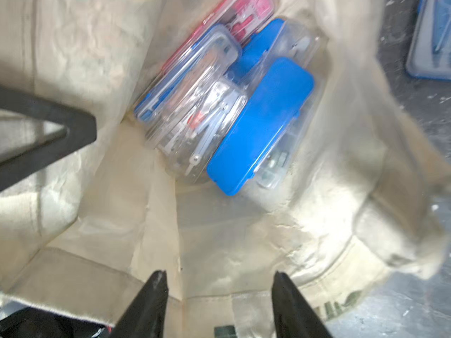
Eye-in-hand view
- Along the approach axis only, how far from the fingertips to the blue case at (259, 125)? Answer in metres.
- ~0.175 m
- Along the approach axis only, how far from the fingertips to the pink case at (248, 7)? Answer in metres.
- ~0.234 m
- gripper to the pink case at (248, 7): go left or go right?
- right
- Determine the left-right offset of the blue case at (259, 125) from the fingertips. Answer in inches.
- 1.4 in to the right
